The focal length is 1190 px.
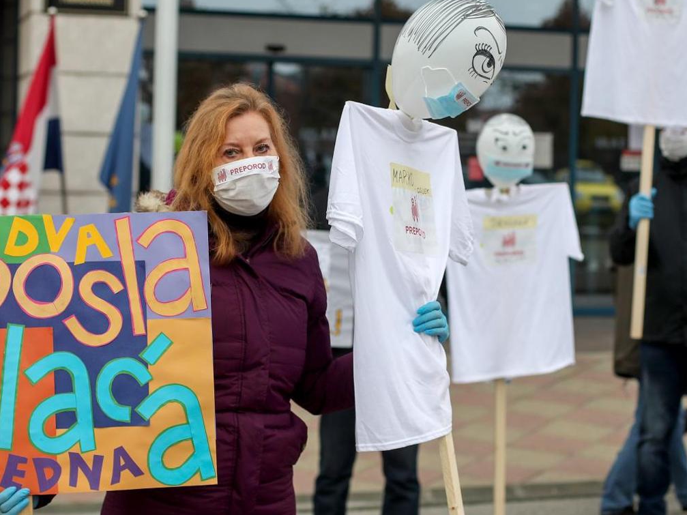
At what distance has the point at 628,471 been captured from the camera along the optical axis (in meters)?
6.35

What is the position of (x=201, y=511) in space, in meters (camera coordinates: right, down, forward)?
(-0.35, 0.62, 2.93)

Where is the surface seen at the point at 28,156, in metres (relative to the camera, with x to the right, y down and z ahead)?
(-2.46, -0.79, 9.30)

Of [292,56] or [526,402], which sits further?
[292,56]

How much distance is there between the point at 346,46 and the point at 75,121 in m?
4.08

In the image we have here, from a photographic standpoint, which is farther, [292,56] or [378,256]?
[292,56]

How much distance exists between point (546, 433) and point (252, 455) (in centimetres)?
577

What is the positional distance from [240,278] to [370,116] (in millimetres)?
710

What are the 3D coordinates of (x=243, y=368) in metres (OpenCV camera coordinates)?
(-0.25, 0.28, 2.96)

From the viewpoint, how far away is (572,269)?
13.9 metres

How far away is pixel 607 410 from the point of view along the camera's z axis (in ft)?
30.0

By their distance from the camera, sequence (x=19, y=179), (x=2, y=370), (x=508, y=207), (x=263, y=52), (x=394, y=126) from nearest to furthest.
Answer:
(x=2, y=370) < (x=394, y=126) < (x=508, y=207) < (x=19, y=179) < (x=263, y=52)

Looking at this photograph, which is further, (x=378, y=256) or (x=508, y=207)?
(x=508, y=207)

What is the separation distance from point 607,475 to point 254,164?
4.69 metres

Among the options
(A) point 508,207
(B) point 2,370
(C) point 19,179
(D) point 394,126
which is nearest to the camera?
(B) point 2,370

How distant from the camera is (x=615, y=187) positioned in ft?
45.7

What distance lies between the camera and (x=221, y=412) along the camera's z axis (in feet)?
9.69

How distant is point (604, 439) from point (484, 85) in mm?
5331

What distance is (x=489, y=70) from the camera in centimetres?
337

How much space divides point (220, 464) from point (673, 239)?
137 inches

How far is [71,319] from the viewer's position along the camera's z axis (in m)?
2.95

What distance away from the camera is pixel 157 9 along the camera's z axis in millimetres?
7562

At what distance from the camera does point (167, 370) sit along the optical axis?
2.92 metres
